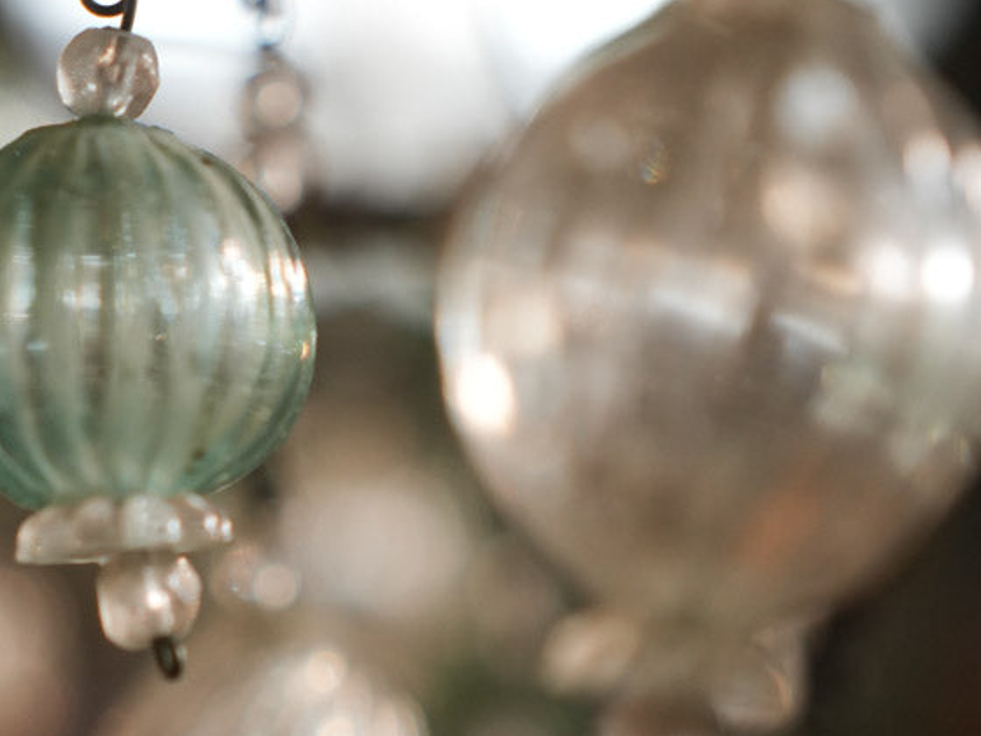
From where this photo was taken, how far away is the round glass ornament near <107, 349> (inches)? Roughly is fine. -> 13
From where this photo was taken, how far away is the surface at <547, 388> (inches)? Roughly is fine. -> 13
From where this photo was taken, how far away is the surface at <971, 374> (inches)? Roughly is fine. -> 13
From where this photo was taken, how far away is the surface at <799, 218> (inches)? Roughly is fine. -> 13
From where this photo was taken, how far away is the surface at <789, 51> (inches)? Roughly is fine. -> 13
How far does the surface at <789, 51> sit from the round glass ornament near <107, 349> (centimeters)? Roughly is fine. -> 7
